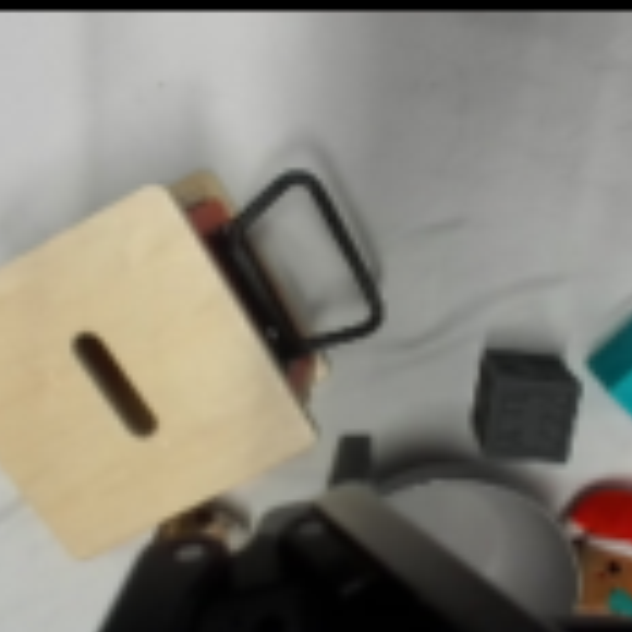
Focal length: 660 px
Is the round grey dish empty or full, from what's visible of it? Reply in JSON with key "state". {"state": "empty"}
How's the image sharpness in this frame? The image is soft and a bit blurry, with fine detail lost.
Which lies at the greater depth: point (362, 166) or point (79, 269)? Point (362, 166).
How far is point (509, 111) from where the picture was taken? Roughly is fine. About 404 mm.
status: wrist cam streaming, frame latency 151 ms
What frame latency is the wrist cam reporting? 151 ms
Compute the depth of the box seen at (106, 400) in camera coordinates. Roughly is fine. About 360 mm.
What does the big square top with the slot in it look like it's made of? light-coloured wood
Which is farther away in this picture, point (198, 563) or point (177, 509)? Point (177, 509).
